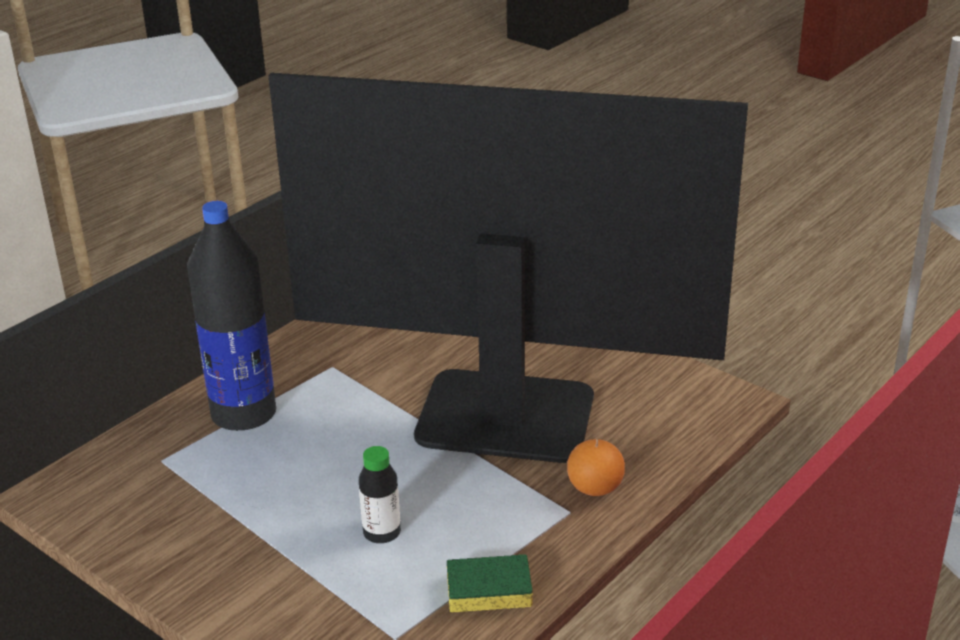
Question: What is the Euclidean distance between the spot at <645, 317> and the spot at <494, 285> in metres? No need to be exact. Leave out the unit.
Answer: 0.2

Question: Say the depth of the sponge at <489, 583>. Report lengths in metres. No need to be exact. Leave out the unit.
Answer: 1.5

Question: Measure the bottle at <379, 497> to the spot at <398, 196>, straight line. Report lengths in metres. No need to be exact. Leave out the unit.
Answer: 0.4

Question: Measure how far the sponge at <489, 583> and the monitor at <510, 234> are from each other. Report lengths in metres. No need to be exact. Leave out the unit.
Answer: 0.4

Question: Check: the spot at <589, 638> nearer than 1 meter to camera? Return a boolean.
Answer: False

